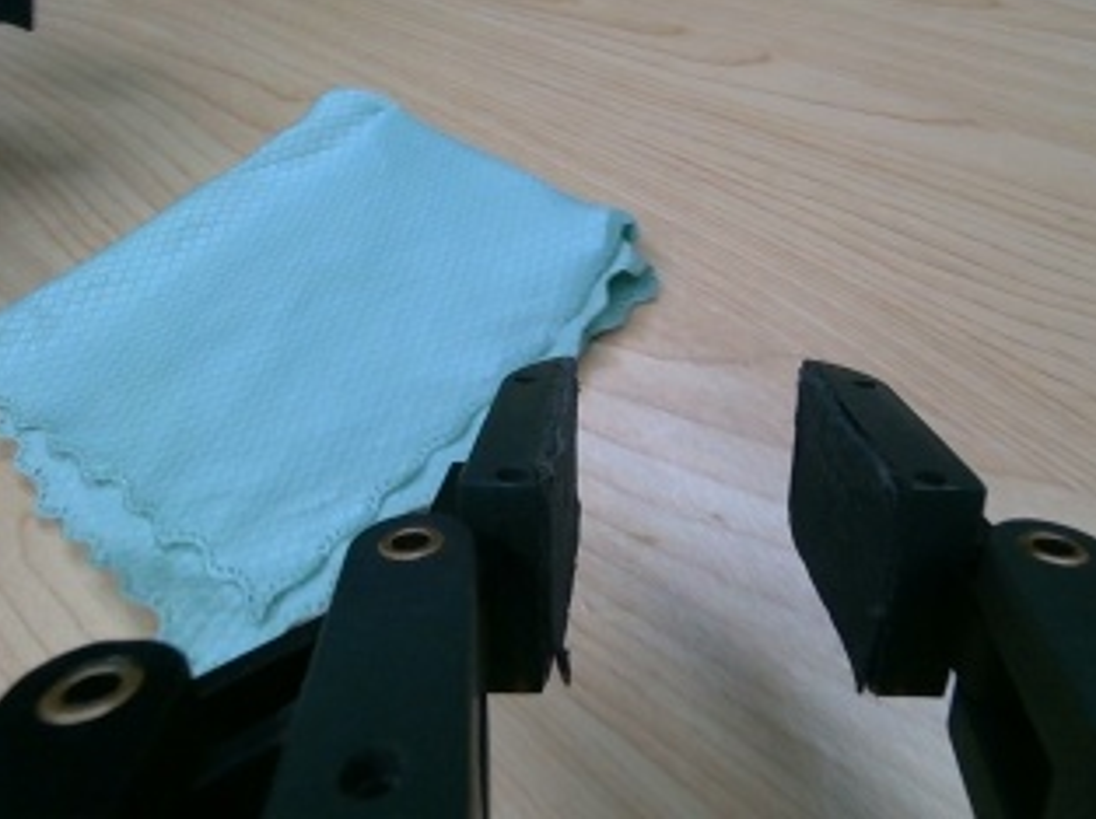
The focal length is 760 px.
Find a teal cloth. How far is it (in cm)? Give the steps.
Pixel: (236, 383)
Opposite edges: (63, 520), (567, 196)
Size in the image = √((567 - 63)² + (520 - 196)²) = 599 px
Physical size ≈ 13.6 cm
Depth = focal length · physical size / size in the image = 760 · 13.6 / 599 = 17.3 cm
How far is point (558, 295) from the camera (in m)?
0.183
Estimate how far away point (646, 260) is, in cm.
18.7
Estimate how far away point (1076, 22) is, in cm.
23.1
